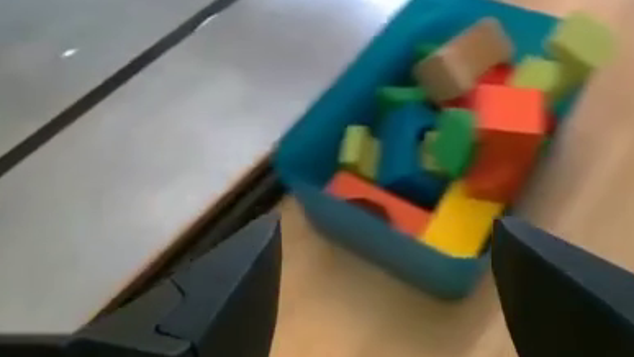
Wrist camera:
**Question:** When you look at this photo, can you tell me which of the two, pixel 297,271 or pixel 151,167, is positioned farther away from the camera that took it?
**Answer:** pixel 151,167

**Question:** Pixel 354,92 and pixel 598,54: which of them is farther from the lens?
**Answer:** pixel 354,92

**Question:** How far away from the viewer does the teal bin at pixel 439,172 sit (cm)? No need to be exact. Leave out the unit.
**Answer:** 30

